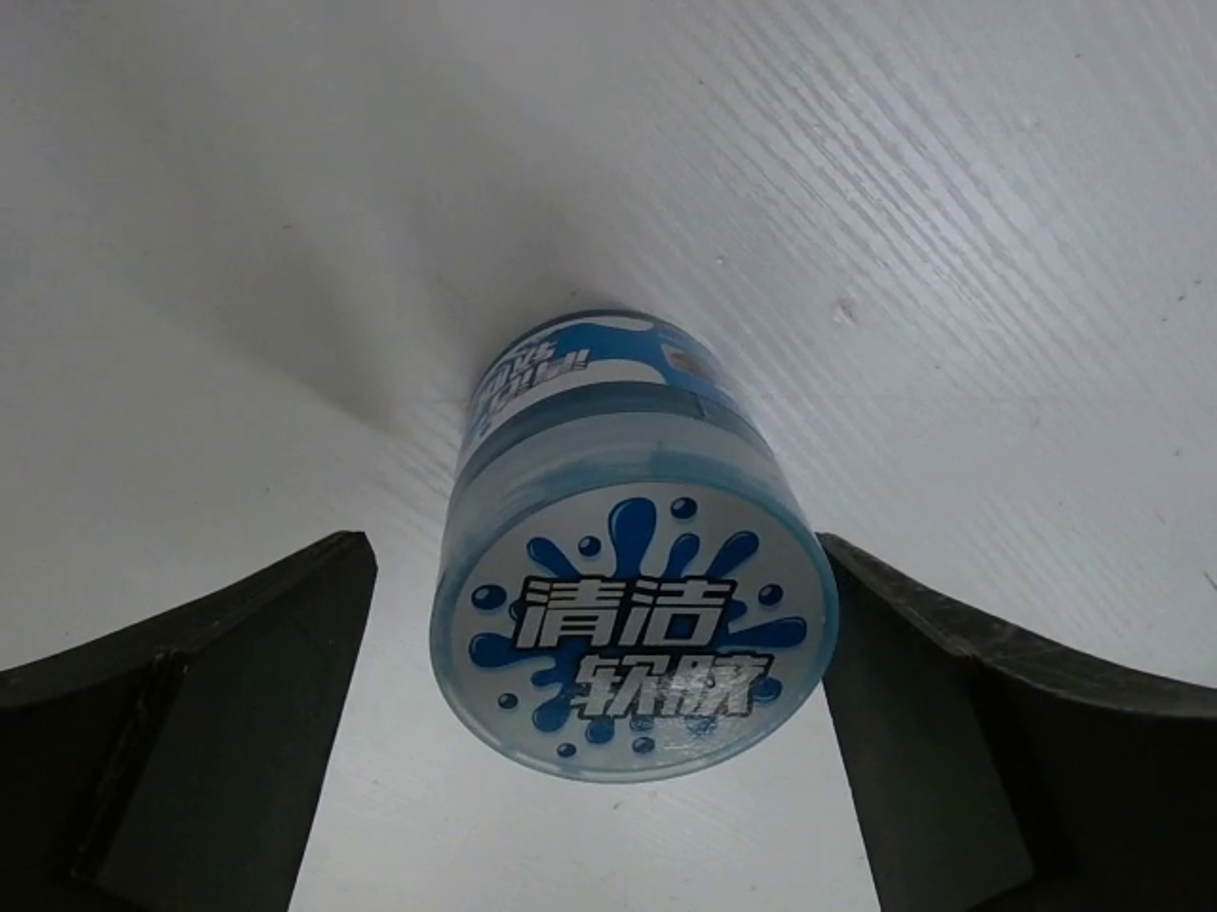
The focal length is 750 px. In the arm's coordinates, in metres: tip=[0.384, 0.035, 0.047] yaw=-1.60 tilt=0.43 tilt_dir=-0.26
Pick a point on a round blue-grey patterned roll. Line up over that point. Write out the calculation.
Round blue-grey patterned roll: pixel (634, 627)
Going straight down, the gripper lands at: (584, 547)
Error right in the image ~ 0.006 m
Error up in the image ~ 0.011 m (measured parallel to the ground, though from here the point appears below the landing spot)
Image right, in the arm's axes = (cos(yaw), sin(yaw)) = (cos(-1.60), sin(-1.60)) = (-0.029, -1.000)
Image up, in the arm's axes = (-sin(yaw), cos(yaw)) = (1.000, -0.029)
Move = error right * image right + error up * image up = 0.006 * (-0.029, -1.000) + 0.011 * (1.000, -0.029) = (0.011, -0.006) m
Target = tip + move = (0.384, 0.035) + (0.011, -0.006) = (0.395, 0.029) m
Length of the move = sqrt(0.011**2 + (-0.006)**2) = 0.013 m
Lined up before the move (within 0.02 m)? 0.013 < 0.02, so yes
